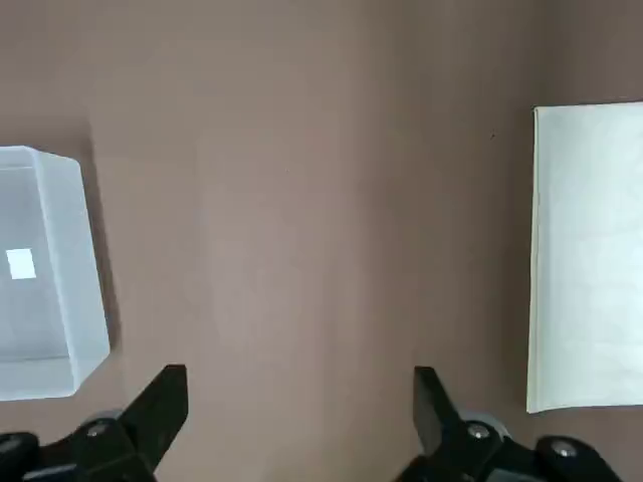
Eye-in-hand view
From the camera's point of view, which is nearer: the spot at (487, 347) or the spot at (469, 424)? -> spot at (469, 424)
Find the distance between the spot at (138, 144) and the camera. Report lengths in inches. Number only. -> 22.0
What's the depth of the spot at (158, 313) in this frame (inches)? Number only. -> 23.5
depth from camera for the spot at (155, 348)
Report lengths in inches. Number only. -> 23.9
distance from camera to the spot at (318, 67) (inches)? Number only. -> 21.4
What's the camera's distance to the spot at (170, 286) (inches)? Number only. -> 23.3
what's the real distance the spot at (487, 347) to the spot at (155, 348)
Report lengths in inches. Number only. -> 20.5
